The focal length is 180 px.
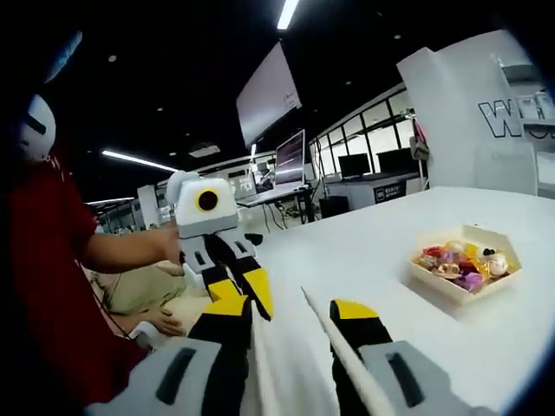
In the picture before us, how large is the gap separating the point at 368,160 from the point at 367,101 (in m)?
1.691

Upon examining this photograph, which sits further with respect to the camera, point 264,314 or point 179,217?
point 179,217

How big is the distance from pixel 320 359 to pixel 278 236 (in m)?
0.468

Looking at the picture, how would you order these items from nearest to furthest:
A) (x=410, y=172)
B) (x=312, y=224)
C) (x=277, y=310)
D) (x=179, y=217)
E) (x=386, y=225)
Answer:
(x=179, y=217)
(x=277, y=310)
(x=386, y=225)
(x=312, y=224)
(x=410, y=172)

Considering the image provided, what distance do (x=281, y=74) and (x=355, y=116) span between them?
160.93 inches

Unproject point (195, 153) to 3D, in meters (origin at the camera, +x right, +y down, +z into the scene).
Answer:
(-2.476, -1.684, 4.260)

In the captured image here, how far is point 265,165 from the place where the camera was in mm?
4554

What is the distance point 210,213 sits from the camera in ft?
0.621

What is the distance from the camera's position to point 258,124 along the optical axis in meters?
0.850

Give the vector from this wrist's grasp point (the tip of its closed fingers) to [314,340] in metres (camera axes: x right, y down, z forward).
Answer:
(0.018, 0.081, 0.038)

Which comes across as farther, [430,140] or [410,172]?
[410,172]

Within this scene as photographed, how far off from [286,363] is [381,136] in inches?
162.96

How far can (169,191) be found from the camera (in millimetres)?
182

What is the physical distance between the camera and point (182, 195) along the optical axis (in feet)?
0.564

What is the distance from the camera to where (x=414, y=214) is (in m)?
0.480

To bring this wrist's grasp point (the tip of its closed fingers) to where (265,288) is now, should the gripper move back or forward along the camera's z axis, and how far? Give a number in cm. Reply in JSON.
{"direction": "forward", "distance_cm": 1.9}

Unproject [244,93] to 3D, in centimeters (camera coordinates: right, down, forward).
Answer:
(-25.4, -73.4, 88.6)

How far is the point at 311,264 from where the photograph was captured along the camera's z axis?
0.351 meters

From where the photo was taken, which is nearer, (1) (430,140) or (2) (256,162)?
(1) (430,140)

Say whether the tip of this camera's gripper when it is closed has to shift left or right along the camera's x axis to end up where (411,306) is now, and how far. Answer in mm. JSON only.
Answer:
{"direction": "right", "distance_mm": 140}

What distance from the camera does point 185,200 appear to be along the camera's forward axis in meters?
0.172

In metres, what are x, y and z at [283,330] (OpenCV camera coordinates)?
(-0.005, 0.138, 0.190)

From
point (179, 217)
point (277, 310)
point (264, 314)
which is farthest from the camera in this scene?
point (277, 310)

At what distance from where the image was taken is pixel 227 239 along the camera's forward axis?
0.199 meters

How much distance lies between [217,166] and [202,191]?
492.0cm

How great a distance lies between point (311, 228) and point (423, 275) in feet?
1.428

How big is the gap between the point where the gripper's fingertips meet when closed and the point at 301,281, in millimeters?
181
